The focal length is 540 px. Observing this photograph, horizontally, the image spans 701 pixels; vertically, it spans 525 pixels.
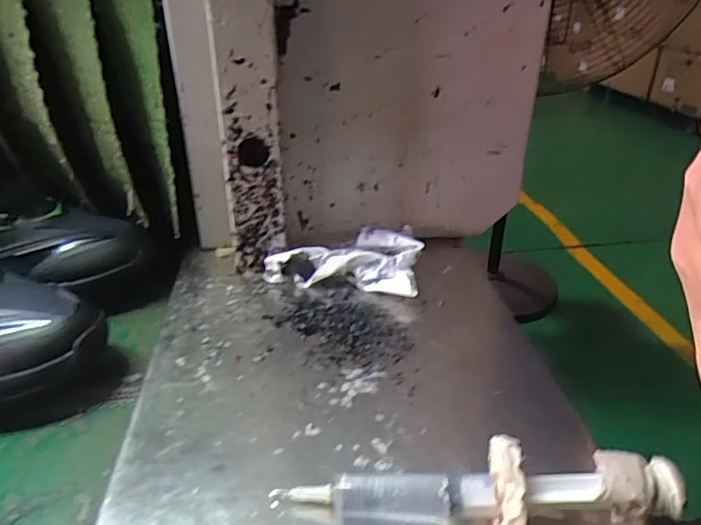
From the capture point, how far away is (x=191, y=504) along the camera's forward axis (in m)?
0.241

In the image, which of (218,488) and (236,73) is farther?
(236,73)

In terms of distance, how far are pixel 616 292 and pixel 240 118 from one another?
1840mm

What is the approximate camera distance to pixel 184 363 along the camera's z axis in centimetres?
32.1

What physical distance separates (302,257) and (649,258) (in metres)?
2.190

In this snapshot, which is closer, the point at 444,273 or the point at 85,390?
the point at 85,390

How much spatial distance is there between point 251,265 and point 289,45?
0.533 feet

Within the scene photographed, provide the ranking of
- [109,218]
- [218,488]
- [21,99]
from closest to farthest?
[218,488] < [21,99] < [109,218]

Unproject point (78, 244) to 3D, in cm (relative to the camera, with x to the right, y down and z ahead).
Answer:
(-20.4, -1.4, 40.2)

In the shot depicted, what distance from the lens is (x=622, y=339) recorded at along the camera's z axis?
1611mm

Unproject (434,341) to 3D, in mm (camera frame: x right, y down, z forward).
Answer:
(53, 50, 342)

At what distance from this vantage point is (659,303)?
2.086 metres

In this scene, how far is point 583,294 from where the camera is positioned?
6.003 ft

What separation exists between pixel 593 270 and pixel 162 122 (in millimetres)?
1983

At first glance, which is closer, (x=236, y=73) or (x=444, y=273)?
(x=236, y=73)

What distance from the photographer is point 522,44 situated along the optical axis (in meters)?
0.397

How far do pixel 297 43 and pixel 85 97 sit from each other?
0.517 ft

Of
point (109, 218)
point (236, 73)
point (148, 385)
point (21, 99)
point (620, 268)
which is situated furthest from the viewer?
point (620, 268)

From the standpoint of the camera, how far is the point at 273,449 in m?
0.265

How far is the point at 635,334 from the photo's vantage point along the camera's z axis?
162.3 centimetres

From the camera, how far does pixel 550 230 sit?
2.285 metres

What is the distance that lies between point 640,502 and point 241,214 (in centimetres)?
29.5

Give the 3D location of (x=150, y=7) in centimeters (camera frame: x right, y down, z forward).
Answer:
(-13.3, -17.0, 35.7)
